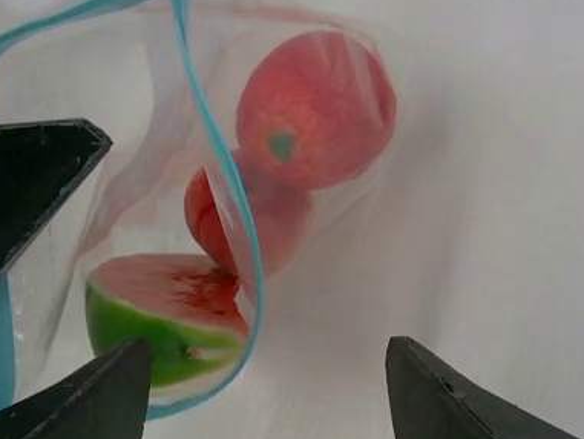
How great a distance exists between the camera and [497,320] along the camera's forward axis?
12.10 inches

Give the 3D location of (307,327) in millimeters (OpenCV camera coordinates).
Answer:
(9, 62, 341)

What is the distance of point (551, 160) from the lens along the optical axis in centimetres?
31.9

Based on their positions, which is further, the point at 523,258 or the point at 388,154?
the point at 388,154

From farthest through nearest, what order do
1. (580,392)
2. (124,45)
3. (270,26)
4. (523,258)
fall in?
(124,45), (270,26), (523,258), (580,392)

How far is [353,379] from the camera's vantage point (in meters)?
0.324

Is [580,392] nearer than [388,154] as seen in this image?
Yes

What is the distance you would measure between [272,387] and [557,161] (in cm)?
19.7

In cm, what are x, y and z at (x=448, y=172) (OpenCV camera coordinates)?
(8.6, -2.5, 33.6)

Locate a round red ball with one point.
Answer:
[318, 108]

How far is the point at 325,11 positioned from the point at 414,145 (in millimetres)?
111

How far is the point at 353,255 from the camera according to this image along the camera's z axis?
0.343 m

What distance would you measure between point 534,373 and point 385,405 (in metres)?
0.077

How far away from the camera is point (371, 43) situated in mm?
374

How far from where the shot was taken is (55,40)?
0.467 meters

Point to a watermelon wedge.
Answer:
(157,312)

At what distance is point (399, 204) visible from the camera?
0.341 metres

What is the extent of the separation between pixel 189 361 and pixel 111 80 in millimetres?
292

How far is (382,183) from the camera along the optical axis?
1.142 ft
